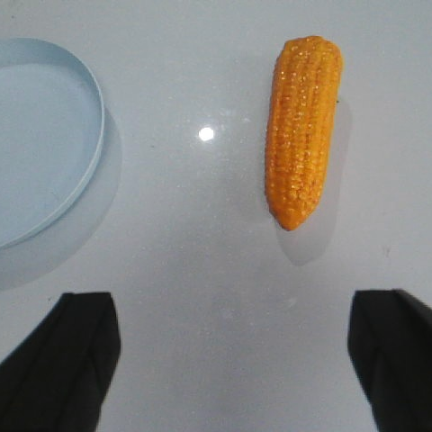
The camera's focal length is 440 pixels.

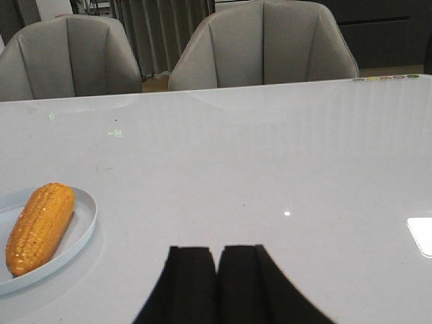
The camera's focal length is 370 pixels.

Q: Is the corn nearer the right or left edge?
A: left
